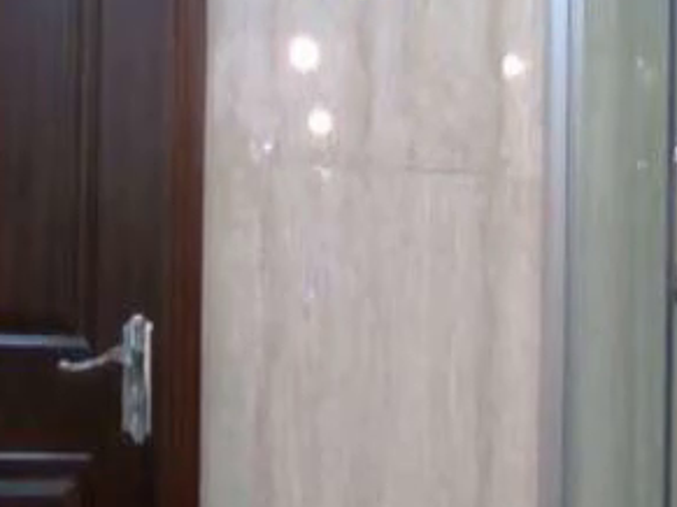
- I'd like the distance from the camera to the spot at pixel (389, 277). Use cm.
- 114.4 cm
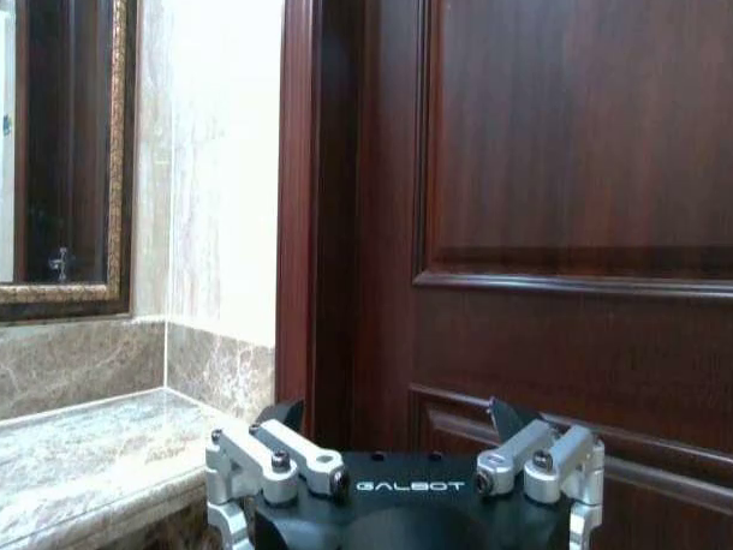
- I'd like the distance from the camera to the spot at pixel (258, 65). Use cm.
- 74.2 cm
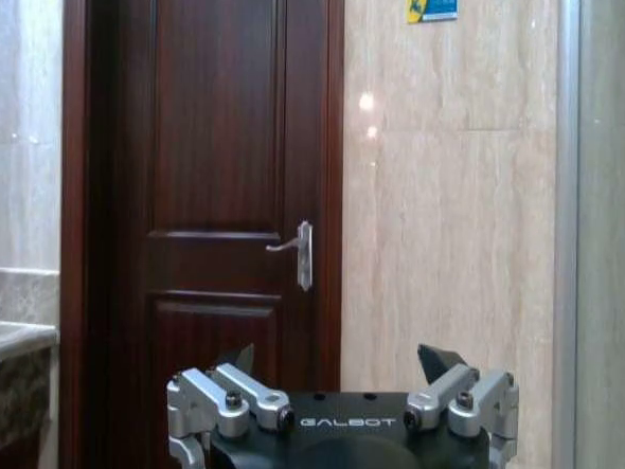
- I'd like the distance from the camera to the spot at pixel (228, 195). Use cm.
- 105.6 cm
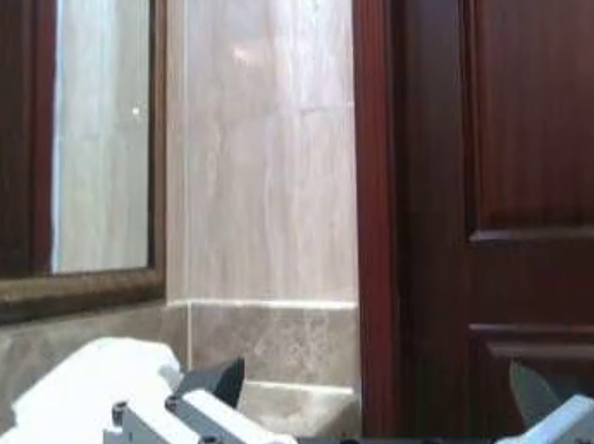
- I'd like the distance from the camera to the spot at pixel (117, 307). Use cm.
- 102.6 cm
